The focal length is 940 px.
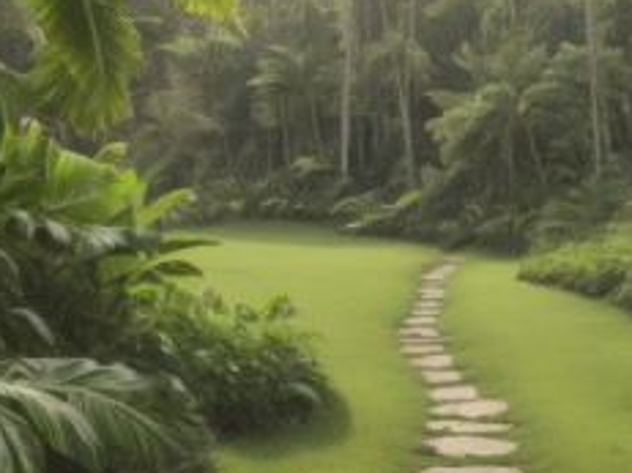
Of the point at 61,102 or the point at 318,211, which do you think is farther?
the point at 318,211

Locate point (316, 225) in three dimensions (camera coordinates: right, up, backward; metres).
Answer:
(0.08, 0.42, -34.58)

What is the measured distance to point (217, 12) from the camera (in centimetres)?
682

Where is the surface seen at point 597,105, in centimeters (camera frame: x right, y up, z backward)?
(911, 425, -2949)

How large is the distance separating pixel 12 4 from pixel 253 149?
1033 inches

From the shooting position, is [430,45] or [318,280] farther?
[430,45]

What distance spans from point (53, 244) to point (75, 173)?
100 cm

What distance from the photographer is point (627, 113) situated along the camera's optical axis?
106 ft

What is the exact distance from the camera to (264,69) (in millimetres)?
39874

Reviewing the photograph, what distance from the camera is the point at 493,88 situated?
1071 inches

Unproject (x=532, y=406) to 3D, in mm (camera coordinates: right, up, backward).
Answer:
(2046, -1613, -8858)

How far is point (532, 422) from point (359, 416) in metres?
1.54

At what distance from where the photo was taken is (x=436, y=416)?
8.94 meters

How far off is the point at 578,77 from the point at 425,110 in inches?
499

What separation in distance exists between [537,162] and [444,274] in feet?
30.4

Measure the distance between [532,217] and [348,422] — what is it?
18.1m

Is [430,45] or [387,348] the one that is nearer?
[387,348]

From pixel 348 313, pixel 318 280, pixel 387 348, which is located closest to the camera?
pixel 387 348

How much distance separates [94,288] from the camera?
23.5 ft

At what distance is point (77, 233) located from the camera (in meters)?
5.92

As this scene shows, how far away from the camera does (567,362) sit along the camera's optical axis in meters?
10.5

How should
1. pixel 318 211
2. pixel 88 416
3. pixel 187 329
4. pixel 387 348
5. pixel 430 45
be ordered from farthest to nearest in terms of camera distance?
pixel 430 45 → pixel 318 211 → pixel 387 348 → pixel 187 329 → pixel 88 416

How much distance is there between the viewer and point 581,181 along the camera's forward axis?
2845cm
